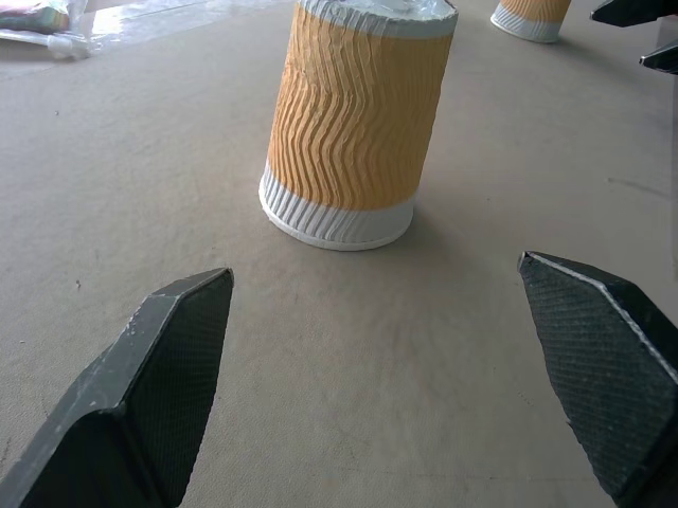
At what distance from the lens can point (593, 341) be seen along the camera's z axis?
2.90 inches

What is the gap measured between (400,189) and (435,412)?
8.6 cm

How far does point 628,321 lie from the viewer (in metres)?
0.066

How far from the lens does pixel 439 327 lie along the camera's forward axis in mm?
153

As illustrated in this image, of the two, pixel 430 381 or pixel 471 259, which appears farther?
pixel 471 259

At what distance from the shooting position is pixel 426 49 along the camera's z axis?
135 mm

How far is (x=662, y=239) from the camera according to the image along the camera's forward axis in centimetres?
21.7

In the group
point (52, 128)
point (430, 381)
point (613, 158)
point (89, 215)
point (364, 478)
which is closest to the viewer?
point (364, 478)

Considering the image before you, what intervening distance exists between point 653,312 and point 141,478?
82 millimetres

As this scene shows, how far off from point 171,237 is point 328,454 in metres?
0.099

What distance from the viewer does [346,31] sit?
12.9 centimetres

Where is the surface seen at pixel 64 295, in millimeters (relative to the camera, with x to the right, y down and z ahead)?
(-91, 13, 137)

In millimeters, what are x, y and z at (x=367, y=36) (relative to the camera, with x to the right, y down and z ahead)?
(8, -68, 129)

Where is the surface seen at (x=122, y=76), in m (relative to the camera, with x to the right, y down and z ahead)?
(-0.124, -0.102, 0.237)

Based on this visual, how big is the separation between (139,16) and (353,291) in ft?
0.909

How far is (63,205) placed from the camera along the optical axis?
0.163 metres

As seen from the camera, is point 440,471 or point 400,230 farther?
point 400,230

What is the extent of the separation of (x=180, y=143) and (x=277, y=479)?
0.526ft

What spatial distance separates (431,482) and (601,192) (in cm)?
20.2

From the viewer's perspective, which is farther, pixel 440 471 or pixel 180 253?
pixel 180 253

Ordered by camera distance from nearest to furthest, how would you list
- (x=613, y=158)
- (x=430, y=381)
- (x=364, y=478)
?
(x=364, y=478)
(x=430, y=381)
(x=613, y=158)

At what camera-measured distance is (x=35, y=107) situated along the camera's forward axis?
20.1cm

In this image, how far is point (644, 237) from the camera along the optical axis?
21.6 centimetres
